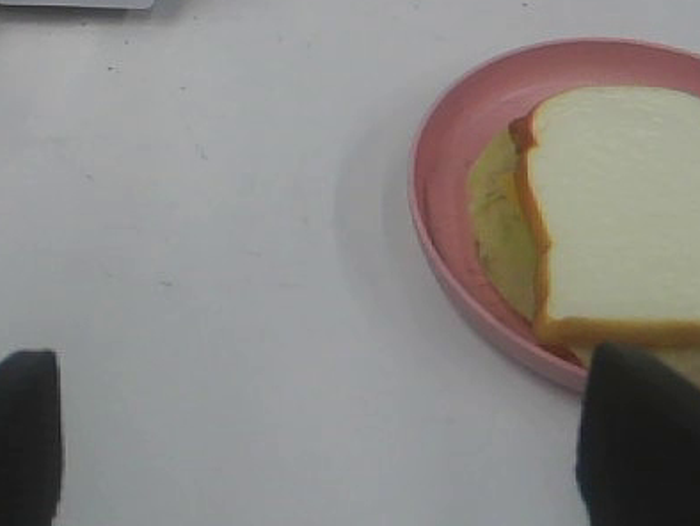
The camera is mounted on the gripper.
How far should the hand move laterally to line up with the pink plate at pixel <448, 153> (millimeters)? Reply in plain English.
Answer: The side-to-side move that centers the gripper on the pink plate at pixel <448, 153> is 71 millimeters right.
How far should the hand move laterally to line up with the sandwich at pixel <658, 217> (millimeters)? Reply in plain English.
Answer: The side-to-side move that centers the gripper on the sandwich at pixel <658, 217> is 147 millimeters right.
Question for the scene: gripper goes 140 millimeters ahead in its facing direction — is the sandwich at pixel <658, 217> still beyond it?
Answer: Yes.
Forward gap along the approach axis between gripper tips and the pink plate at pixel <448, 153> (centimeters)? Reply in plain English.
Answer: Projected onto the approach axis, the distance from the fingertips to the pink plate at pixel <448, 153> comes to 32 centimeters.
